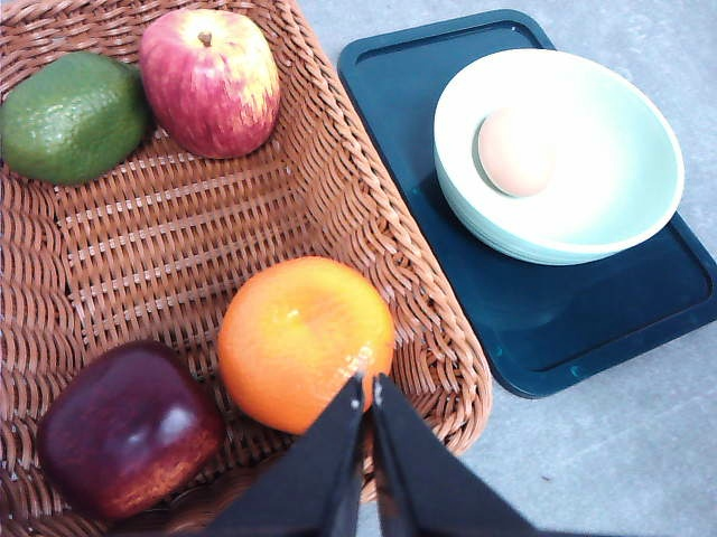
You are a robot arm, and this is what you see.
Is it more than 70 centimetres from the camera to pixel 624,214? No
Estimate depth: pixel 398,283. Roughly 24.1 centimetres.
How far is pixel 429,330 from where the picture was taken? Somewhere near 22.9 centimetres.
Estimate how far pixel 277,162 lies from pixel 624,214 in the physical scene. It comes to 20.6 centimetres.
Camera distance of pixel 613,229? Roughly 28.5 centimetres from the viewpoint.
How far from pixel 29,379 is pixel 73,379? Looks like 3.5 centimetres.
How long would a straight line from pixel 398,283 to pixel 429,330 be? Estimated: 2.8 centimetres.
